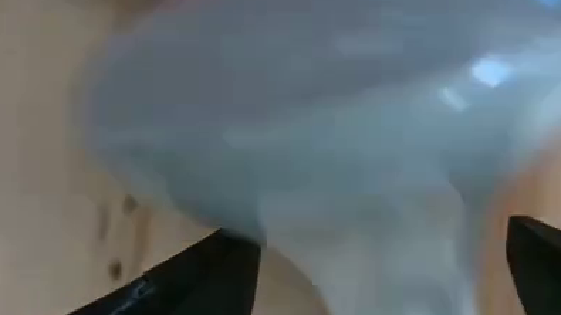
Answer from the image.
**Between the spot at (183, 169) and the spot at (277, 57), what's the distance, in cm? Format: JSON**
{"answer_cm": 4.0}

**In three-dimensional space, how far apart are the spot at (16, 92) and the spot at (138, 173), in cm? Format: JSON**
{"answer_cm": 4.3}

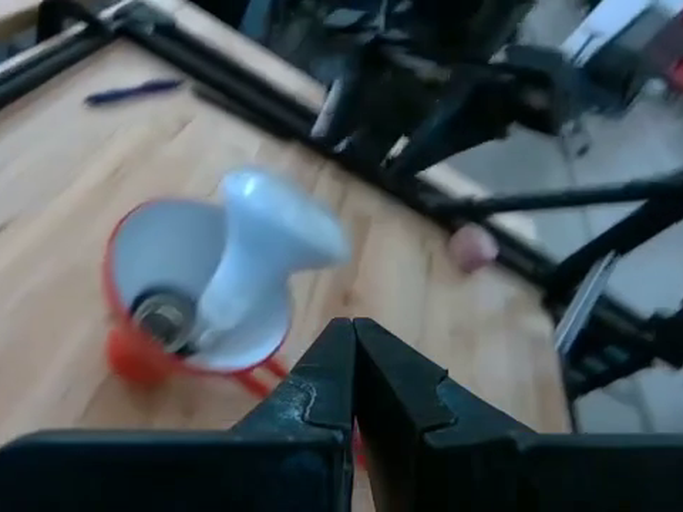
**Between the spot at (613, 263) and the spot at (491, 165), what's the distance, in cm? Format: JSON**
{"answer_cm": 228.5}

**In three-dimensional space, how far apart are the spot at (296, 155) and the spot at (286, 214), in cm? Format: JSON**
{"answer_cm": 37.9}

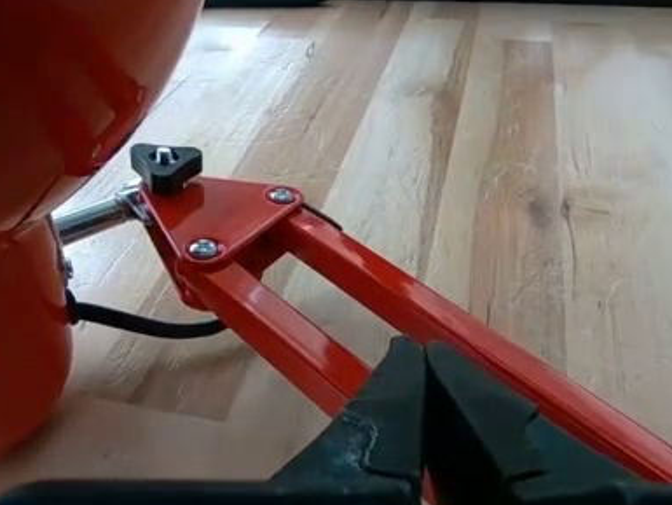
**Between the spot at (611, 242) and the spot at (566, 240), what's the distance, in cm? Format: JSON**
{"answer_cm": 1.5}

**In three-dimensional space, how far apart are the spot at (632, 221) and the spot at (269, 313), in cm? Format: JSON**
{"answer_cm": 13.6}

